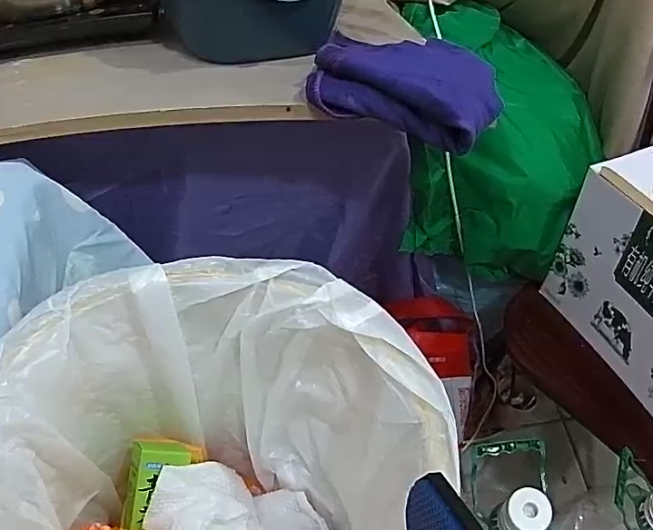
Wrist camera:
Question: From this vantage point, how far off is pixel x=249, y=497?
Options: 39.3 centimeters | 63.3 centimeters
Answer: 39.3 centimeters

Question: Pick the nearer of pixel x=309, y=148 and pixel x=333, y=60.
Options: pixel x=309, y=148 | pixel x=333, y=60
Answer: pixel x=333, y=60

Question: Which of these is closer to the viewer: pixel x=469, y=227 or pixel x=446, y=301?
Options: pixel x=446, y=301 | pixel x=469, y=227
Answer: pixel x=469, y=227

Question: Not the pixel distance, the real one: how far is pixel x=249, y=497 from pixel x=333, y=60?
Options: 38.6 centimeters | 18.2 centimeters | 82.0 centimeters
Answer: 38.6 centimeters

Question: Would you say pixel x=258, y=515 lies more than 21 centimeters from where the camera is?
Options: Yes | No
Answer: Yes

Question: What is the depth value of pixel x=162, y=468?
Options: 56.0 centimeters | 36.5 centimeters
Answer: 36.5 centimeters

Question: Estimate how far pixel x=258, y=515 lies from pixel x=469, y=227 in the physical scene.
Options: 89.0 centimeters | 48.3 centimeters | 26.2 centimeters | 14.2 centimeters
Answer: 48.3 centimeters

